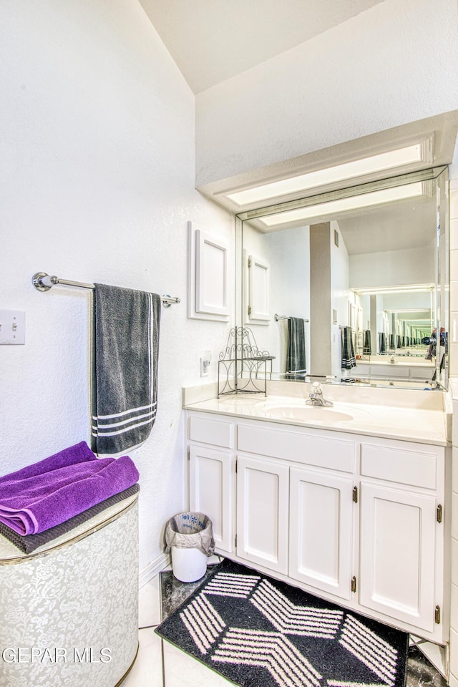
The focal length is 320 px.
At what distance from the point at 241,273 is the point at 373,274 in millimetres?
835

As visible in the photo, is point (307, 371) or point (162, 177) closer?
point (162, 177)

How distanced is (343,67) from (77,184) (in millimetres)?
1218

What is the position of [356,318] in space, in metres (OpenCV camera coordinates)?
(0.74, -0.15, 1.90)

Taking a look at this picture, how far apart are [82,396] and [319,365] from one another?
134 centimetres

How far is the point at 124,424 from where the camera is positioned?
129 centimetres

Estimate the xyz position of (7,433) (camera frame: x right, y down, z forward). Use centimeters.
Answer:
(-71, 29, 104)

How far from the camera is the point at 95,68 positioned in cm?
131

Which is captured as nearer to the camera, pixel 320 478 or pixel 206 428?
pixel 320 478

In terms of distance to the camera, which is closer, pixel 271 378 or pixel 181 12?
pixel 181 12

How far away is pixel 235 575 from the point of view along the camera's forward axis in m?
1.57

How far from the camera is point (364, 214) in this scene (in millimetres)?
1841

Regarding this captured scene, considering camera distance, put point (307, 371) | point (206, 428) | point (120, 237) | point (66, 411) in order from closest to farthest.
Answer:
1. point (66, 411)
2. point (120, 237)
3. point (206, 428)
4. point (307, 371)

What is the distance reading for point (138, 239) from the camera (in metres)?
1.52

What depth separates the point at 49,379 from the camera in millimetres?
1151

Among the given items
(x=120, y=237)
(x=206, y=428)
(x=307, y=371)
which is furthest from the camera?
(x=307, y=371)

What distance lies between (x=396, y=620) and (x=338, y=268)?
165cm

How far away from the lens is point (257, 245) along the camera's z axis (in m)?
2.21

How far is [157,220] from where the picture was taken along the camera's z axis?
1618 mm

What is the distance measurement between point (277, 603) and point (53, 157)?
6.53ft

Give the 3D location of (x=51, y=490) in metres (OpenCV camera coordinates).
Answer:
(-0.51, 0.42, 0.93)

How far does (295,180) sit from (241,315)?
0.88 meters

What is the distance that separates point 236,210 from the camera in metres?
2.13
